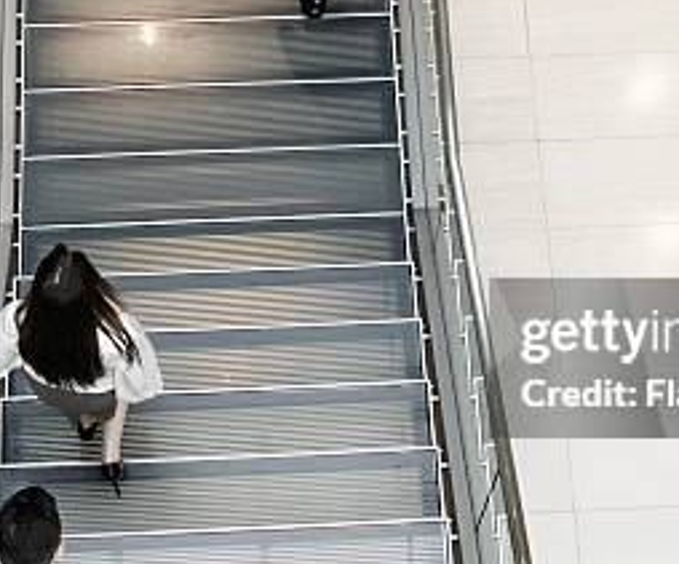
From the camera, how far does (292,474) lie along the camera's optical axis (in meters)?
7.43

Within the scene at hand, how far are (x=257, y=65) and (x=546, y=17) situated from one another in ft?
6.63

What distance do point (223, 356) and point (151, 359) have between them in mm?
1625

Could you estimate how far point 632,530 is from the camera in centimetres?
859

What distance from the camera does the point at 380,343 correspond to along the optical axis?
25.8ft

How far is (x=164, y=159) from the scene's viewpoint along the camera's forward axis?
8161mm

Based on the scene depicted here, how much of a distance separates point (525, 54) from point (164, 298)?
2803mm

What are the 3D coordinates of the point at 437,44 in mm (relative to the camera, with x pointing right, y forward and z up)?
(446, 7687, 1086)

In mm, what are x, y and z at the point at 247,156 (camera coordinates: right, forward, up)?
(-448, 8221, 611)

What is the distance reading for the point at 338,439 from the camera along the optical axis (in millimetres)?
7555

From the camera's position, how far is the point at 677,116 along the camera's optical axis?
9.36 m

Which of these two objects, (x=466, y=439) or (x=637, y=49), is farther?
(x=637, y=49)

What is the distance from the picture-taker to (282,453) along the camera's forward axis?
7406 millimetres

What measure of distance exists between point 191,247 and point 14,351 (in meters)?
2.17

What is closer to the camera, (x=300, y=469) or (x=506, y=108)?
(x=300, y=469)

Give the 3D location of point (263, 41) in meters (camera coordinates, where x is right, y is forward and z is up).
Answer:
(-0.38, 8.45, 1.21)

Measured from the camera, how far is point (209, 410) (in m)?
7.53

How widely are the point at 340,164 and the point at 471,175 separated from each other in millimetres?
1199

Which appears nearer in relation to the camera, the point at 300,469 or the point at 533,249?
the point at 300,469

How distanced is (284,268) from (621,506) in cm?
217

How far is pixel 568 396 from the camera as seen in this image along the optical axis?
881cm
